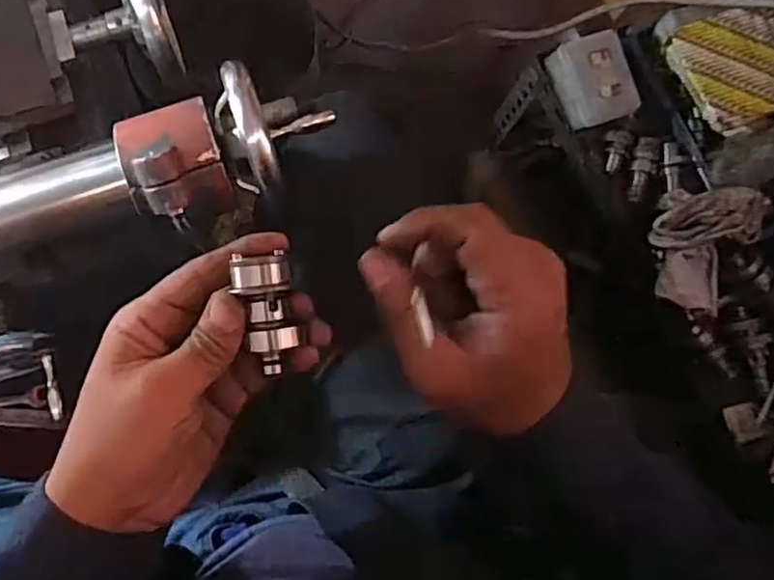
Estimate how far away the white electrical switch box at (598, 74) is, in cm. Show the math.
Endpoints: (574, 34), (605, 124)
Real span ~ 9.9 cm
Span in the image = sqrt((605 - 574)**2 + (124 - 34)**2) = 95 px
Focal length ~ 650 px
Distance from the camera = focal length * real span / span in the image = 650 * 9.9 / 95 = 67.7 cm
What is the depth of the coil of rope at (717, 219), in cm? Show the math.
Endpoints: (652, 223), (768, 213)
Real span ~ 11.1 cm
Span in the image = sqrt((768 - 652)**2 + (223 - 213)**2) = 116 px
Distance from the camera = focal length * real span / span in the image = 650 * 11.1 / 116 = 62.2 cm
